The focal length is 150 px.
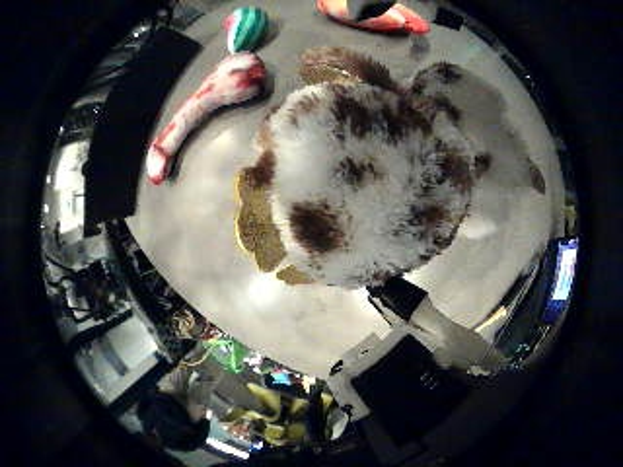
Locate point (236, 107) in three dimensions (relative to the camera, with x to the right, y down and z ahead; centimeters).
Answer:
(-7.3, -12.4, 11.0)

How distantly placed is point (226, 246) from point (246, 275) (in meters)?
0.036

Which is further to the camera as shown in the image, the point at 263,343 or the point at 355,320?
the point at 263,343

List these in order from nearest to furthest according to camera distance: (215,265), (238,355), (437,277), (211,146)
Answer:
1. (437,277)
2. (211,146)
3. (215,265)
4. (238,355)

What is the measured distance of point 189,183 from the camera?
13.7cm

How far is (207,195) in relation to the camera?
13.3 cm

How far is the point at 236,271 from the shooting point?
14.1 centimetres

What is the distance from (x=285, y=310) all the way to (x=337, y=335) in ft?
0.201

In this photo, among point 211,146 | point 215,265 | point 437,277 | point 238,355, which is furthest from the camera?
point 238,355

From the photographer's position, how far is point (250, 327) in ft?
0.507

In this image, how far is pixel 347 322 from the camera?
0.409ft

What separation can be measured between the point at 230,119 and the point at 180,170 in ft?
0.316

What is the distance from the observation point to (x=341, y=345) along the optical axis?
0.132m

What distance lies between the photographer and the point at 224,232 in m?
0.135

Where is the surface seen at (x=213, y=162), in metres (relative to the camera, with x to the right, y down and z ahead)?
(-0.099, -0.070, 0.125)

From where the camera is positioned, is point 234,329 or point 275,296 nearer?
point 275,296

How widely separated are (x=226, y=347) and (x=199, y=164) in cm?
110.9

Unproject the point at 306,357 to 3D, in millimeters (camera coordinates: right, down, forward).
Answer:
(-3, 158, 146)

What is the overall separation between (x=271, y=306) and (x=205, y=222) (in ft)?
0.378

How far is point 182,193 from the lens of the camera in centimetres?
14.3

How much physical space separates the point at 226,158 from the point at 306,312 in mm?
169

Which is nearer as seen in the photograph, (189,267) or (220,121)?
(220,121)

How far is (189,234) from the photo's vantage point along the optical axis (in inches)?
5.89
